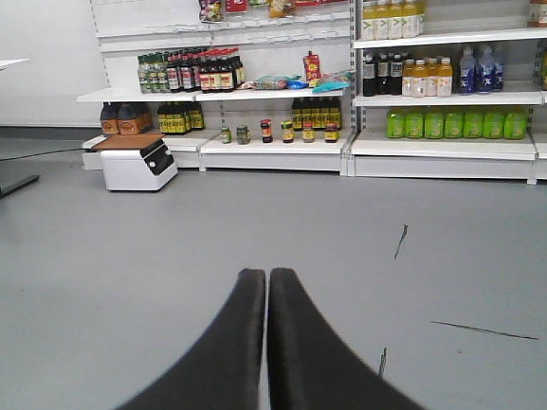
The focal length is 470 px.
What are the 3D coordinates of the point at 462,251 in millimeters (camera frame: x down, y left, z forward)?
(180, -730, 1848)

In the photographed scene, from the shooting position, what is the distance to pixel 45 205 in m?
2.683

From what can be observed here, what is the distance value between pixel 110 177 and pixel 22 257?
29.60 inches

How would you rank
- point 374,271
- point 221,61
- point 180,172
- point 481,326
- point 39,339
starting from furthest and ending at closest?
point 180,172, point 221,61, point 374,271, point 39,339, point 481,326

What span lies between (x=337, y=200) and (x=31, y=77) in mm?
2711

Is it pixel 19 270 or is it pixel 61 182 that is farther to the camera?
pixel 61 182

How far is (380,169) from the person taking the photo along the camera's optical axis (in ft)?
8.432

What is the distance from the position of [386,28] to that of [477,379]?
1732mm

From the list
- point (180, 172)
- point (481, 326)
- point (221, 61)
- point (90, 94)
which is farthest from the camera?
point (90, 94)

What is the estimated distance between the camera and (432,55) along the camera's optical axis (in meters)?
2.516

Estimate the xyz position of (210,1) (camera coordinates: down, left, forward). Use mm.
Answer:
(-1237, 380, 2802)

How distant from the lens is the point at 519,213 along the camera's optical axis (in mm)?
2076

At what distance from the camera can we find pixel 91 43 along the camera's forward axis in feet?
10.820

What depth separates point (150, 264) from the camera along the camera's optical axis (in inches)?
77.46

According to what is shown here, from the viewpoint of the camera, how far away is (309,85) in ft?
8.730

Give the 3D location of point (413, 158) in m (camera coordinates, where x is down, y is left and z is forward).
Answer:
(-0.246, -0.739, 2.484)

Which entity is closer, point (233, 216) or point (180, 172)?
point (233, 216)

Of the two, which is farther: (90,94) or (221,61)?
(90,94)

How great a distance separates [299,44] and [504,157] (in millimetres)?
1334

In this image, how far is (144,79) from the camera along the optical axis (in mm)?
2999

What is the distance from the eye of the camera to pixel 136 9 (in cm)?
307.5

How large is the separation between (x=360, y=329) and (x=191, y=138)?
1963 mm

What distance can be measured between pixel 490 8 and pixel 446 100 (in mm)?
558
